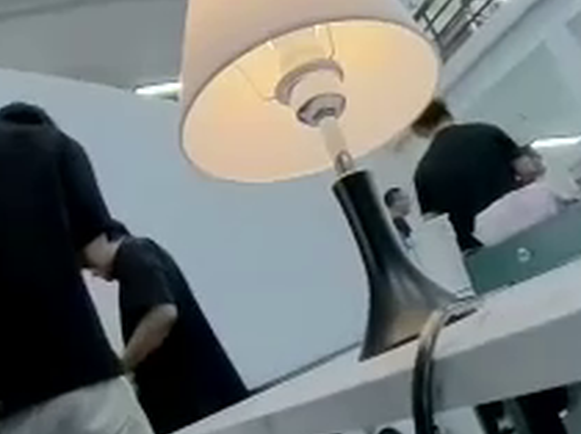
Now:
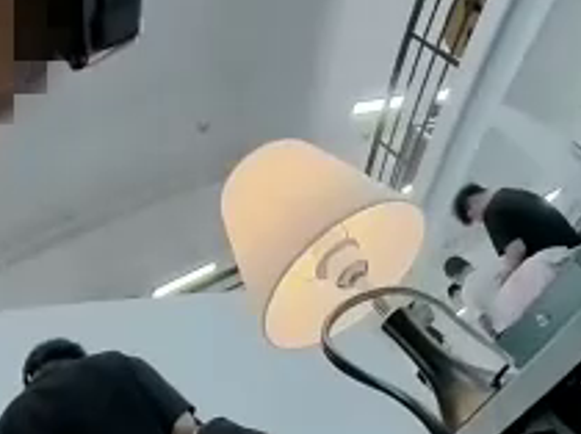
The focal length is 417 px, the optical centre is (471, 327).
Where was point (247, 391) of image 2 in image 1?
[193, 220]
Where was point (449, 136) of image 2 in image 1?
[497, 36]
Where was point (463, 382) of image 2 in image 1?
[410, 294]
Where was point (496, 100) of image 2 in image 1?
[559, 20]
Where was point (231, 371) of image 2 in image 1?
[183, 194]
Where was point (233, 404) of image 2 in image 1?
[174, 230]
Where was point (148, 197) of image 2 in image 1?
out of view
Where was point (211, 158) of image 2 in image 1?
out of view
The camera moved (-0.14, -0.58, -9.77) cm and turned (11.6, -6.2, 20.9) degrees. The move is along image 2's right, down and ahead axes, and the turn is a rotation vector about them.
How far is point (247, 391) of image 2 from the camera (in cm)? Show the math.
Match in image 1: (193, 220)
Lens distortion: too large to triangulate
Estimated depth ≈ 208.8 cm
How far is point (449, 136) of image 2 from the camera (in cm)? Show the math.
Match in image 1: (497, 36)
Lens distortion: too large to triangulate
Estimated depth ≈ 362.0 cm
